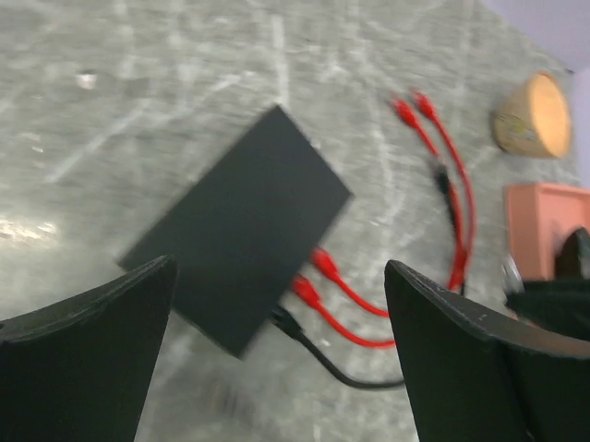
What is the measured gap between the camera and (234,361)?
25.7cm

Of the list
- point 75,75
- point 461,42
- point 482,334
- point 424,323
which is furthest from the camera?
point 461,42

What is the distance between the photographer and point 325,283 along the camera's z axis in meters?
0.309

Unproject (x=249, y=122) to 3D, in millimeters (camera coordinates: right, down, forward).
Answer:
(-36, -78, 287)

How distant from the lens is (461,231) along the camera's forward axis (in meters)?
0.412

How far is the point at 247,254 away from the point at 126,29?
173 millimetres

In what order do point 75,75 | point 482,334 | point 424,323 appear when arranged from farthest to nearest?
point 75,75
point 424,323
point 482,334

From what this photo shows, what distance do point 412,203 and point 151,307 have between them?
31.7 cm

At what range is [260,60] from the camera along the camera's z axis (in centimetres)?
29.9

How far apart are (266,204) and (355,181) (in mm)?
117

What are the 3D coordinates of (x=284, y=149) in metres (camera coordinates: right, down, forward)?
(-0.008, -0.054, 0.272)

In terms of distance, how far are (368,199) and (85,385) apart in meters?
0.296

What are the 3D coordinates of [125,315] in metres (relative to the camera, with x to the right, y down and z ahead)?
(-0.050, 0.028, 0.105)

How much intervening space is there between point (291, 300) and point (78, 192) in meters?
0.168

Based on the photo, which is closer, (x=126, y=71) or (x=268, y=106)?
(x=126, y=71)

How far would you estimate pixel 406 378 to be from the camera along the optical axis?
0.119m

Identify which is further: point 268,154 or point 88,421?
point 268,154

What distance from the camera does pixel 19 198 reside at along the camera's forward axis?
0.200 m

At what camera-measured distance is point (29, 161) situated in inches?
8.03

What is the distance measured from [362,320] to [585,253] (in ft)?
1.219

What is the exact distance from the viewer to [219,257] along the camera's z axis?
23.4 centimetres

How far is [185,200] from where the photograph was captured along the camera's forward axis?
0.226 metres

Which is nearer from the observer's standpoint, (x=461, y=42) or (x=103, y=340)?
(x=103, y=340)
